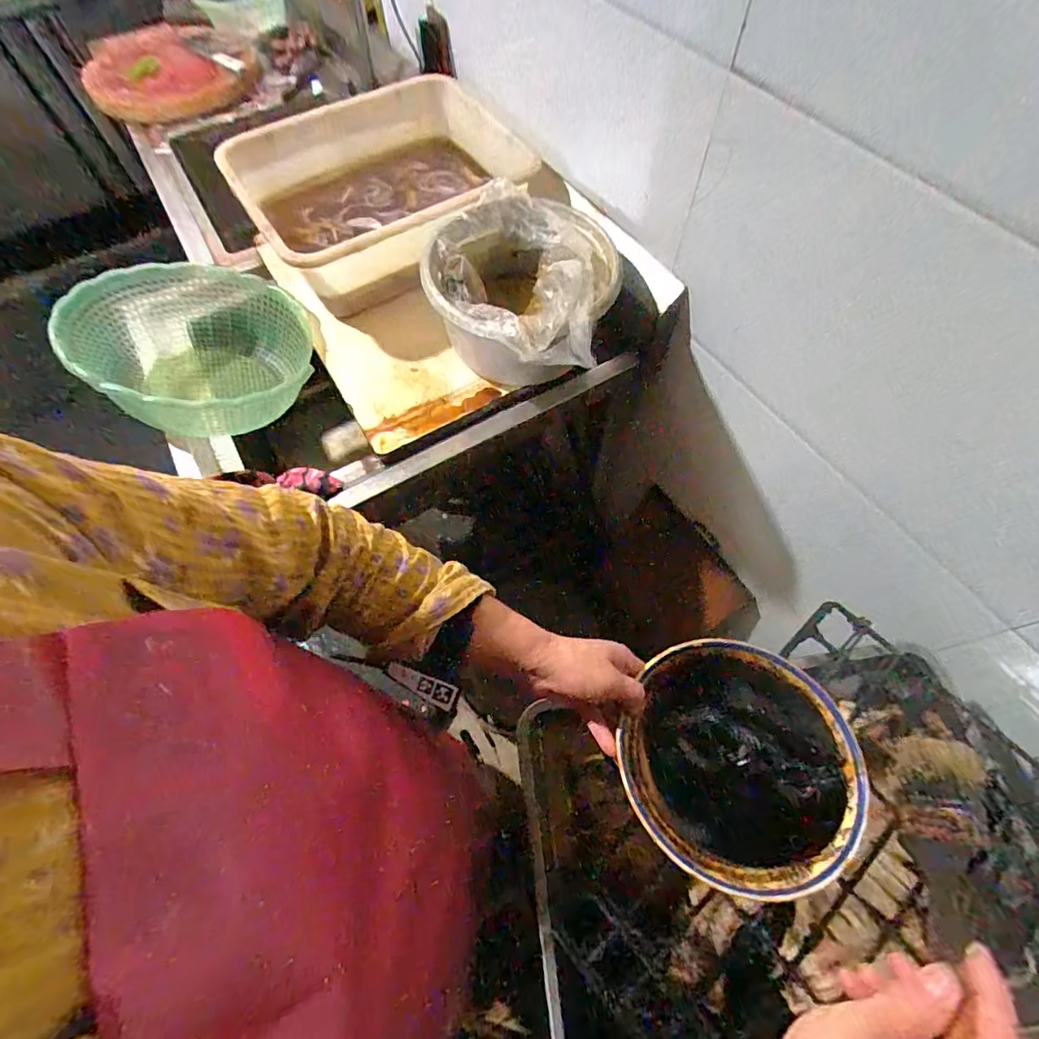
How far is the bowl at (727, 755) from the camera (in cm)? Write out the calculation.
Opposite edges: (738, 640), (738, 898)
True size ≈ 22.2 cm
Apparent size = 898 − 640 = 258 px
Focal length ≈ 500 px
Depth = focal length × true size ÷ apparent size = 500 × 22.2 ÷ 258 = 43.0 cm
